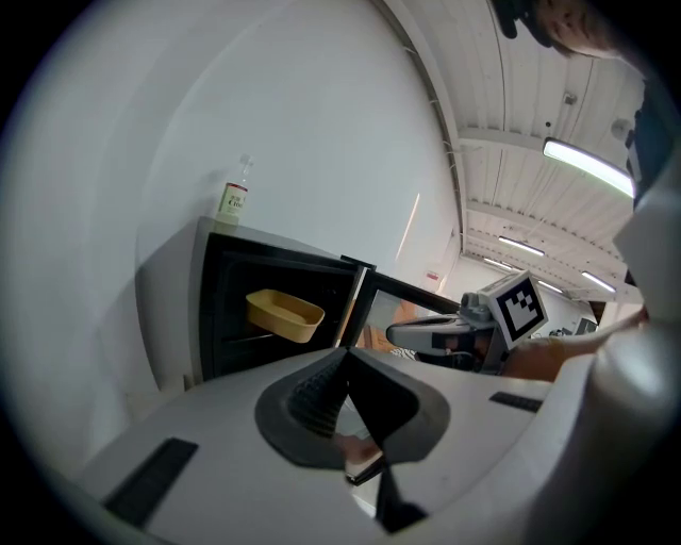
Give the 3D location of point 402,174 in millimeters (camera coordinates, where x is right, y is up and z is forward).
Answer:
(446, 734, 1069)

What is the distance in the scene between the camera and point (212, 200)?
39.0 cm

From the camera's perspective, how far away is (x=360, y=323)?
0.442 metres

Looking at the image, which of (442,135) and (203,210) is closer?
(203,210)

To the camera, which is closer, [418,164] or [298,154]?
[298,154]

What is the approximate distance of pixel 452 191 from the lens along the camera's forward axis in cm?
232.6

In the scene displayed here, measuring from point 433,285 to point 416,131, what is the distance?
2.066 meters

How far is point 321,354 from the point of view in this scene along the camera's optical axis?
0.094 metres

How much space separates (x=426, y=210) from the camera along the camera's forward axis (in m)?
1.635

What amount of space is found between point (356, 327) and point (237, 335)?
304 millimetres

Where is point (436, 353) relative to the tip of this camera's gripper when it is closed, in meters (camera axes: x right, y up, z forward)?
(0.104, -0.046, 0.054)

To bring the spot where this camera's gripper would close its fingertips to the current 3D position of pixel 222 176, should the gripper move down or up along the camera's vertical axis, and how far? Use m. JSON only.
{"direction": "up", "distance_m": 0.346}

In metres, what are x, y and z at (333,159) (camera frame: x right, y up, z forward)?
(-0.046, 0.506, 0.640)

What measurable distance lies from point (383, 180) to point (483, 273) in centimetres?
516.1

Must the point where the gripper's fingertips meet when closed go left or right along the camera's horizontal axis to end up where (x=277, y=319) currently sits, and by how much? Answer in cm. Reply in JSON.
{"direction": "left", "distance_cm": 13.6}

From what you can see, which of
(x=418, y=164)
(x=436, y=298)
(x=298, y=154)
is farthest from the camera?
(x=418, y=164)

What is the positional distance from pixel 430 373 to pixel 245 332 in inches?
12.70

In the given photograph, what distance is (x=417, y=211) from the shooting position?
57.68 inches

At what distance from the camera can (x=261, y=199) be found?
502 mm

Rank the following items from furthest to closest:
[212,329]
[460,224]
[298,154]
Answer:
[460,224], [298,154], [212,329]

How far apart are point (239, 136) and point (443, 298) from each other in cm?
75.4

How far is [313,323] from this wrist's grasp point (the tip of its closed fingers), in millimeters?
274

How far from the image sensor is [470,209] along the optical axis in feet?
8.900

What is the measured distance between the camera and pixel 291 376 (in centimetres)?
6.6

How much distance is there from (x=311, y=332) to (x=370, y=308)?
200 mm

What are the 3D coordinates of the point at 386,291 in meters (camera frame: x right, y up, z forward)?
(0.114, -0.054, 0.415)

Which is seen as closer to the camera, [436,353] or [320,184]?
[436,353]
